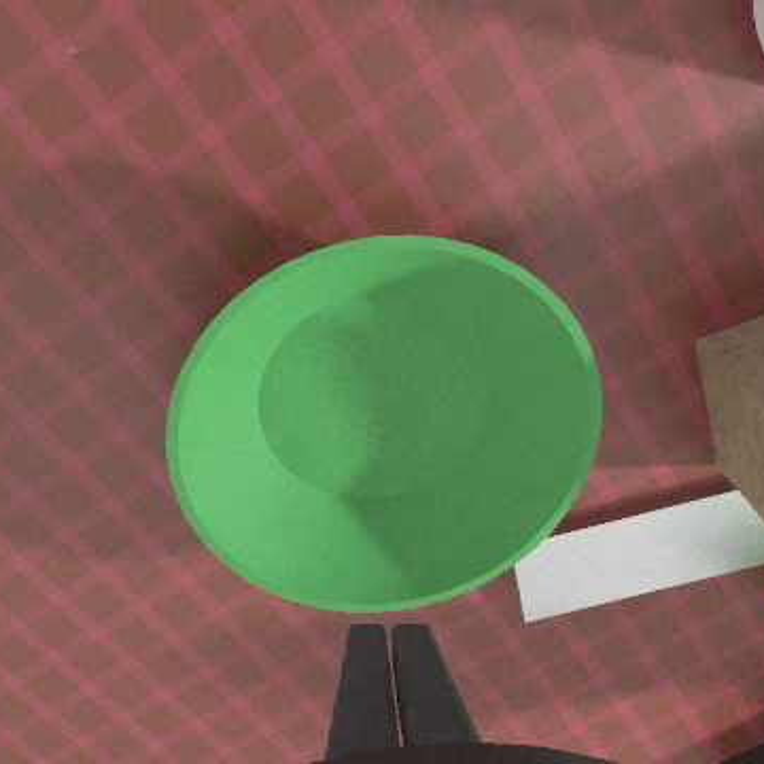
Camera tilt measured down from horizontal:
61 degrees
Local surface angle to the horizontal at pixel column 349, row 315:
0 degrees
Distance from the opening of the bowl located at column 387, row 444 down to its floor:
2 cm
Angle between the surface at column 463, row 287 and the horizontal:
45 degrees
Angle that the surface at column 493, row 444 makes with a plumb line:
48 degrees
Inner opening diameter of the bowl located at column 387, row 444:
9 cm
